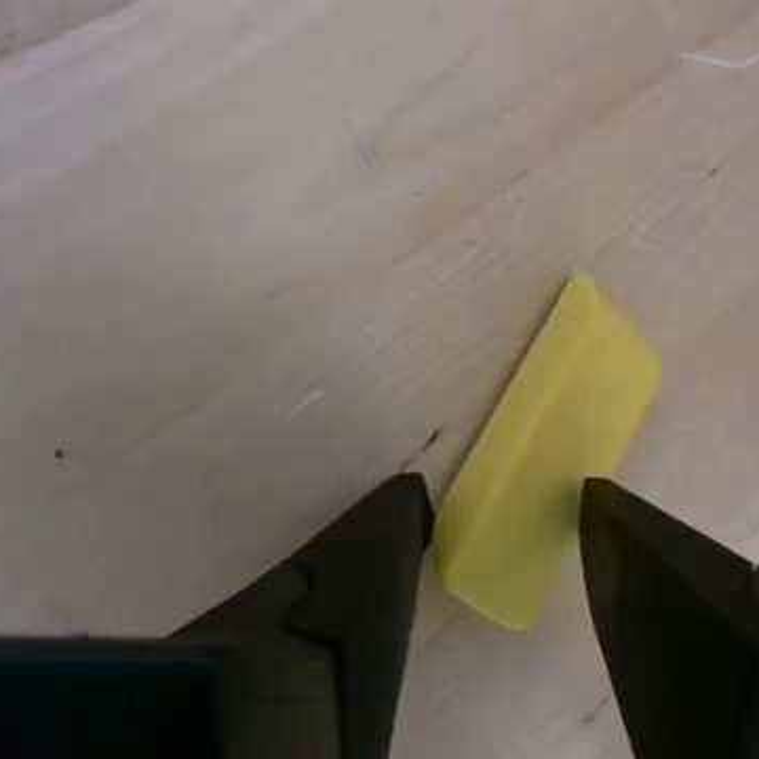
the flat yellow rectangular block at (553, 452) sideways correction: right 0.8 centimetres
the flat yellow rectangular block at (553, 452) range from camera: 10.0 centimetres
